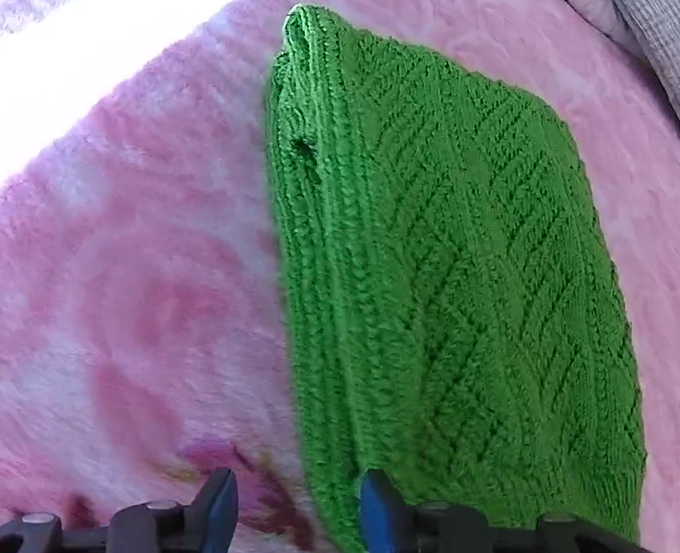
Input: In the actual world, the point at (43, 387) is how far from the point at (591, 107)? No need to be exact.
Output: 591 millimetres
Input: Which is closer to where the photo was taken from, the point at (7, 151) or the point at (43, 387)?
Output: the point at (43, 387)
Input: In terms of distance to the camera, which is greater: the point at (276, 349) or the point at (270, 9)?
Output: the point at (270, 9)
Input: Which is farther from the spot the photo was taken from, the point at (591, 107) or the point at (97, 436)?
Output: the point at (591, 107)
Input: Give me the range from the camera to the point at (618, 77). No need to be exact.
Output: 686 millimetres
